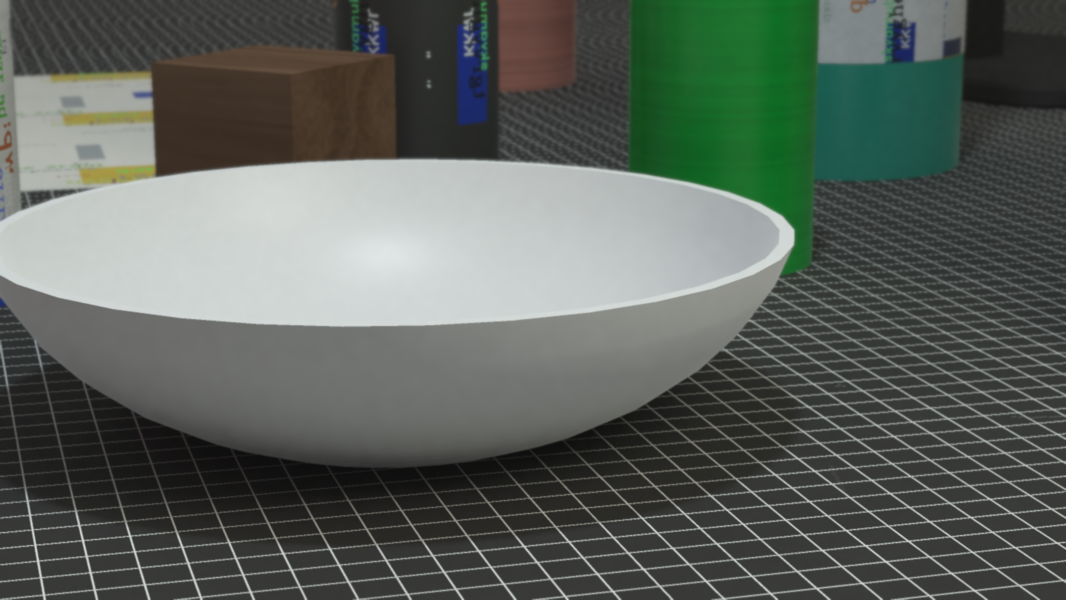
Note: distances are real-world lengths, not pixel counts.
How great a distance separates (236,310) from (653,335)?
0.141 meters

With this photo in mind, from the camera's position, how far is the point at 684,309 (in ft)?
1.266

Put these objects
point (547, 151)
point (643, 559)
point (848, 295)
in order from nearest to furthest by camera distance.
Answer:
point (643, 559), point (848, 295), point (547, 151)

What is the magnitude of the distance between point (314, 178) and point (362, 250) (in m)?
0.022

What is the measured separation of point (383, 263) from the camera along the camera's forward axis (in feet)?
1.680

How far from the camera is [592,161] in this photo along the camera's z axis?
0.760 m

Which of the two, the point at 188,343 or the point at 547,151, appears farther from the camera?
the point at 547,151

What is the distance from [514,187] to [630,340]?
142mm

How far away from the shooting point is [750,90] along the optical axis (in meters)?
0.564

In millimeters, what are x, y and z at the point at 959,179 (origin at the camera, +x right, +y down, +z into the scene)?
(146, -41, 724)

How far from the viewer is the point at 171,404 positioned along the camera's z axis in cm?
38.9

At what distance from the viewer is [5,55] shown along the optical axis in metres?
0.541

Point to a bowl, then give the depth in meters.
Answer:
(389, 272), 0.511 meters

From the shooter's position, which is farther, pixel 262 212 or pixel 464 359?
pixel 262 212

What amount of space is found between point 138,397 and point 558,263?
138 mm

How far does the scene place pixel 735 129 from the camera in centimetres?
56.6

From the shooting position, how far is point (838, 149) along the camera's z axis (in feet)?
2.358

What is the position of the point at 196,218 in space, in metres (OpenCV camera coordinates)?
(-0.080, -0.019, 0.501)
